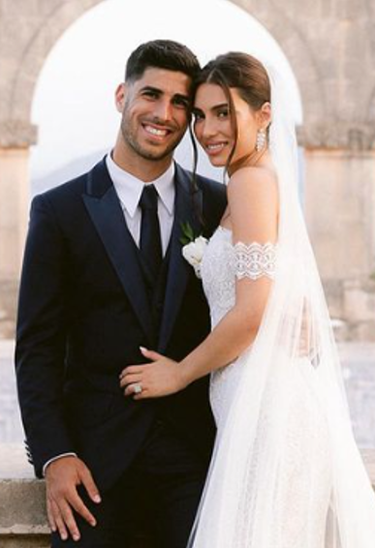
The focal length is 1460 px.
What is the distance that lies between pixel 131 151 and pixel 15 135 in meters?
16.7

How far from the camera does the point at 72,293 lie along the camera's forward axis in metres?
3.73

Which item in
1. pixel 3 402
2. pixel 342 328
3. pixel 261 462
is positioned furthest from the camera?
pixel 342 328

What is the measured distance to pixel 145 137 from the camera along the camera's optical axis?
369 cm

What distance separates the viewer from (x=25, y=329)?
3642 millimetres

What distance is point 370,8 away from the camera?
2037cm

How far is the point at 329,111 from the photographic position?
20.3 m

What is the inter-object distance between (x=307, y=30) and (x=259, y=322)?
56.7 feet

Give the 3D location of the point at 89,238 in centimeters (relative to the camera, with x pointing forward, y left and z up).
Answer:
(369, 25, 9)

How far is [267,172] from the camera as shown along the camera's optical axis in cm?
352

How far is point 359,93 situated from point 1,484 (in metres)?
17.1

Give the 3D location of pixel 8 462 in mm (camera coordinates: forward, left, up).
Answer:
(4038, 498, -523)

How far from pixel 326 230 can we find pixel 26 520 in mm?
16826

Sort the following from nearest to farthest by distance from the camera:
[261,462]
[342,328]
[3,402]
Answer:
[261,462] → [3,402] → [342,328]

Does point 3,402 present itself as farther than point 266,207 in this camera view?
Yes

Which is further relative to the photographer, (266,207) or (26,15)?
(26,15)

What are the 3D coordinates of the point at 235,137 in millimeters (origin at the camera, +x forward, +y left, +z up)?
(3525, -116, 327)

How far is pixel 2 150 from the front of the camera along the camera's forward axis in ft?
66.7

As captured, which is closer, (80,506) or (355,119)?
(80,506)

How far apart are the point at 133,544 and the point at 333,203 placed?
16.8 metres

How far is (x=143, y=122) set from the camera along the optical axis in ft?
12.1

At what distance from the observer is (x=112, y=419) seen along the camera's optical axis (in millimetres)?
3624

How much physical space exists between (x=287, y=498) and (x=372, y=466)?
65 centimetres
